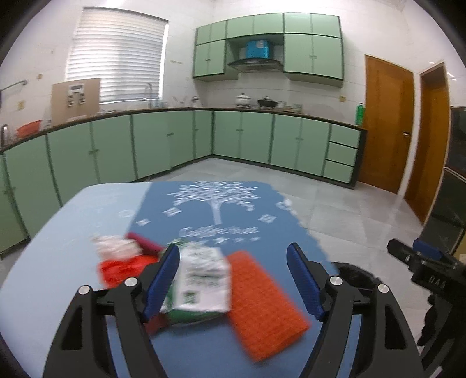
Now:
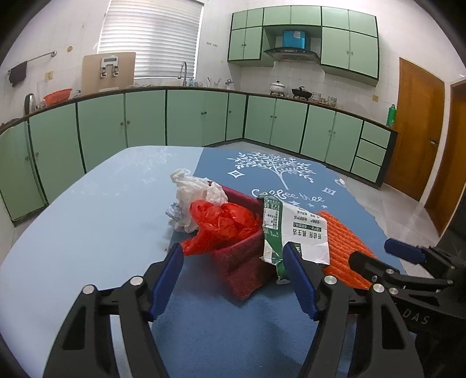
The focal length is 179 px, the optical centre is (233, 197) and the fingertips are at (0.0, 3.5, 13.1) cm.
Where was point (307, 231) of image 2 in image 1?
[204, 281]
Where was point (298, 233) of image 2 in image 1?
[194, 283]
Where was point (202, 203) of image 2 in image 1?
[106, 264]
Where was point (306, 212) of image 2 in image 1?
[206, 260]
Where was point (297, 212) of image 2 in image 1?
[192, 264]
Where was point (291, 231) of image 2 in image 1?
[187, 281]
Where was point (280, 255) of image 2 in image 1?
[174, 305]
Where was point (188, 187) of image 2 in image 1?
[101, 247]
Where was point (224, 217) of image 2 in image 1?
[126, 273]
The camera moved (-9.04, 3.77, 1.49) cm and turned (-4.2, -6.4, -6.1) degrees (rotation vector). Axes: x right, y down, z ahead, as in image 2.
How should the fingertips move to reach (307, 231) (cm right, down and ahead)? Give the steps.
Same point in image 1: (204, 281)
Lens distortion: too large to triangulate
Depth ≈ 15.9 cm
Right of the camera ≈ 7.2 cm
Down from the camera ≈ 3.3 cm
From the fingertips = (right, down, depth) - fingertips = (7.2, 3.3, 15.9) - (0.0, 3.5, 13.1) = (7.2, -0.2, 2.8) cm
Between the fingers? no
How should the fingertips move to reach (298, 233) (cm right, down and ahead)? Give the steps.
Same point in image 1: (194, 283)
Lens distortion: too large to triangulate
Depth ≈ 15.7 cm
Right of the camera ≈ 6.1 cm
Down from the camera ≈ 3.4 cm
From the fingertips = (right, down, depth) - fingertips = (6.1, 3.4, 15.7) - (0.0, 3.5, 13.1) = (6.1, -0.1, 2.6) cm
Between the fingers? no
